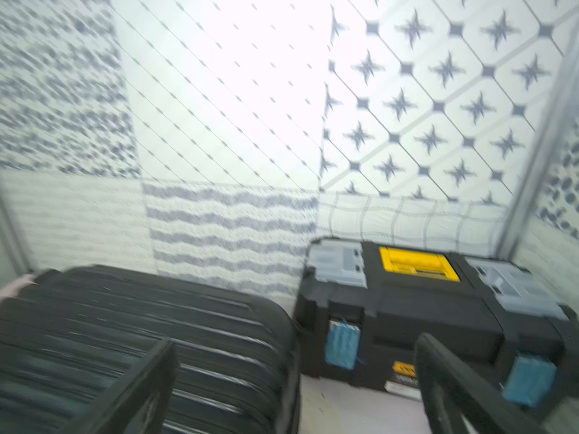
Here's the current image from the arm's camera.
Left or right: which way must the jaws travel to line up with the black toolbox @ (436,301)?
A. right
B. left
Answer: A. right
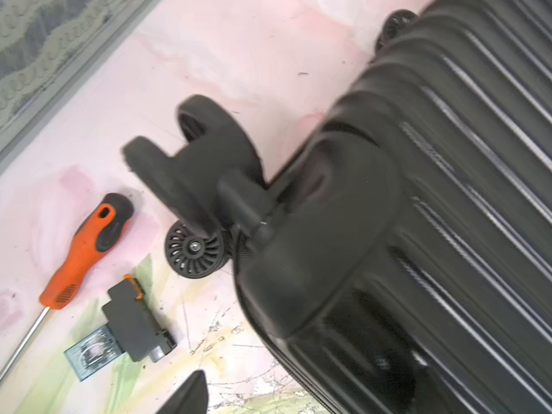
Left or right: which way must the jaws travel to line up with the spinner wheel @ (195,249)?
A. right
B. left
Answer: B. left
